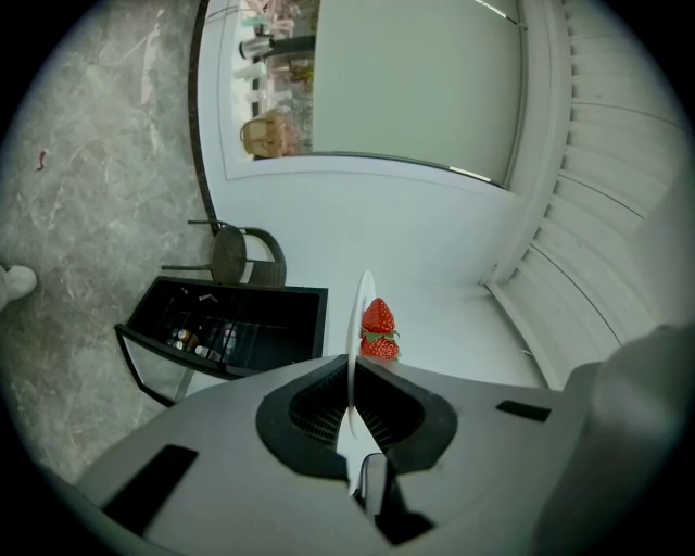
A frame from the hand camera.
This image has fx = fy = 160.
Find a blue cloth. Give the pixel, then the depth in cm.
There isn't a blue cloth in this view.

